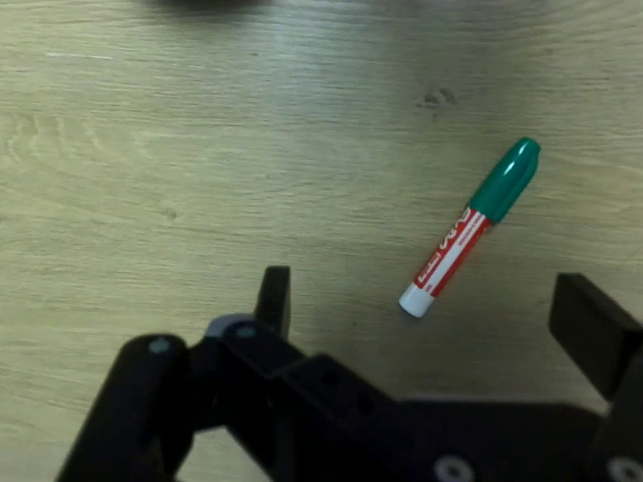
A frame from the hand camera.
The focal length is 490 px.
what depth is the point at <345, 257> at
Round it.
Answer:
0.32 m
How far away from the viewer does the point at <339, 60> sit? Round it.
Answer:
0.29 m
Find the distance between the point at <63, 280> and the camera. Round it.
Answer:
0.34 m
